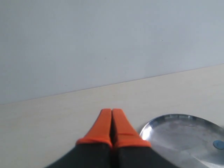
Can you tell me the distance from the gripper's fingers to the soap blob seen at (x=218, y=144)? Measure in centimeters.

44.9cm

